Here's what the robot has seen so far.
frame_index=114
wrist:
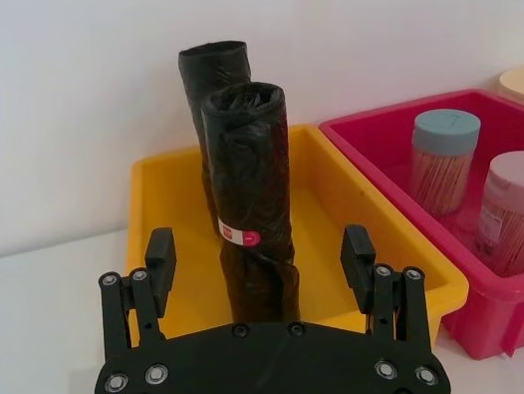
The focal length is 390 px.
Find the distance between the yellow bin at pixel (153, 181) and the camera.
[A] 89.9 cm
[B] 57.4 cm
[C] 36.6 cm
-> [C] 36.6 cm
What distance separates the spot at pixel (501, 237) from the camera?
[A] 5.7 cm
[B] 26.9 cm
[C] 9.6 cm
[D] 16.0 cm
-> [B] 26.9 cm
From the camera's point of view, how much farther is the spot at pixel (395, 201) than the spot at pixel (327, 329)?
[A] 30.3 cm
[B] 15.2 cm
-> [B] 15.2 cm
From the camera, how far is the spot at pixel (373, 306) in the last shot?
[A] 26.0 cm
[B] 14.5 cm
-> [B] 14.5 cm
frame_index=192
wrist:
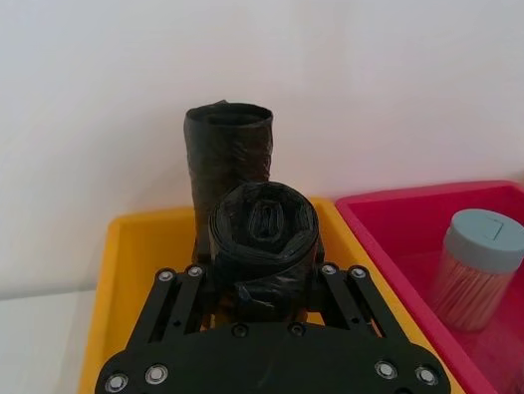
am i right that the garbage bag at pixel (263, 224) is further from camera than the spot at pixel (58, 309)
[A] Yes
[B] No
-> [B] No
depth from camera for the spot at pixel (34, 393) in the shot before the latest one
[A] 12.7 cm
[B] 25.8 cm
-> [B] 25.8 cm
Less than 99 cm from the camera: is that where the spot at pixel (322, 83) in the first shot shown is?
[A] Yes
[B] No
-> [A] Yes
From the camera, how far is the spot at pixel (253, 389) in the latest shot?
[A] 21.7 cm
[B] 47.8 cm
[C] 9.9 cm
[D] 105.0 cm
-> [C] 9.9 cm
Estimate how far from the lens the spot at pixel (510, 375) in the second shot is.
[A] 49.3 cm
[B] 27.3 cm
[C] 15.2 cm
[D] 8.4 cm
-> [B] 27.3 cm
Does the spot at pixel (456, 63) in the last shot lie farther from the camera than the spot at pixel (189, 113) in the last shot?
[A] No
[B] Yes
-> [B] Yes
